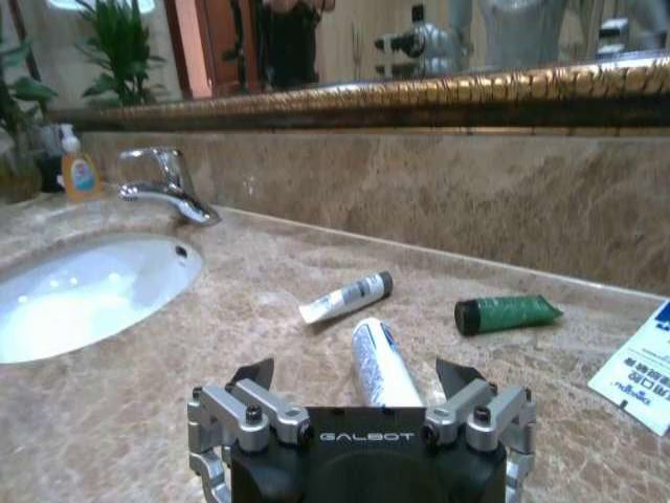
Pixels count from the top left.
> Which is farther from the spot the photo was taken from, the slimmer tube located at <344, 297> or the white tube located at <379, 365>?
The slimmer tube is deeper.
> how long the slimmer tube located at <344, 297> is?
About 112 mm, I think.
